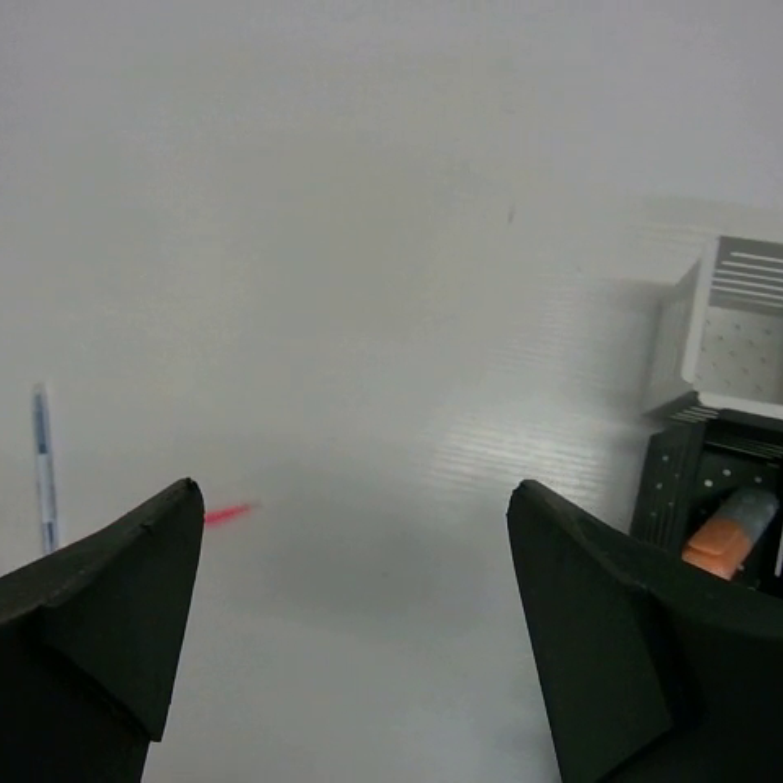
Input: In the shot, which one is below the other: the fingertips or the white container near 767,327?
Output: the fingertips
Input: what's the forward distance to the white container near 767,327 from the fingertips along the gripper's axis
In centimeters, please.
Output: 19.8 cm
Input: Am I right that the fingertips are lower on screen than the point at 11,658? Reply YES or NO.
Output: NO
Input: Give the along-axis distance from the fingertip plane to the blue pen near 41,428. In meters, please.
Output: 0.209 m
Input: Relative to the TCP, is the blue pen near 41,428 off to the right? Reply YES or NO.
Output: NO
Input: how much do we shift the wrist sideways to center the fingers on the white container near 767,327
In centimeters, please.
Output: right by 24.4 cm
